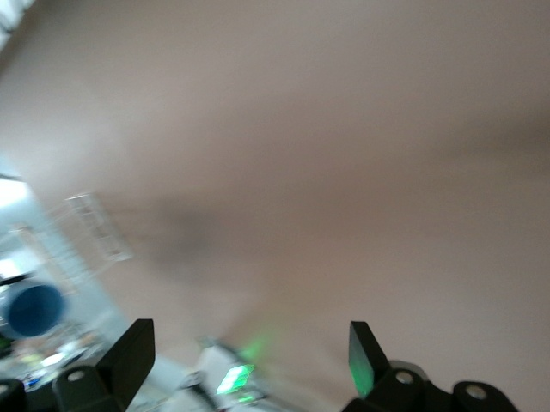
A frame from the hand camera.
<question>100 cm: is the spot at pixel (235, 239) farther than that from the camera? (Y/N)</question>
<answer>N</answer>
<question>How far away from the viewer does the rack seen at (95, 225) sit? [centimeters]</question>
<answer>100.5 cm</answer>
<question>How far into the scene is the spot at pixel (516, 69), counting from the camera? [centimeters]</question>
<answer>29.3 cm</answer>
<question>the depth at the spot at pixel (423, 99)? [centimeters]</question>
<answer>34.5 cm</answer>
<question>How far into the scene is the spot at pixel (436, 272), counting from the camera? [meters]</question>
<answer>0.449 m</answer>
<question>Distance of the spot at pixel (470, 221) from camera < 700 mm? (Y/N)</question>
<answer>Y</answer>
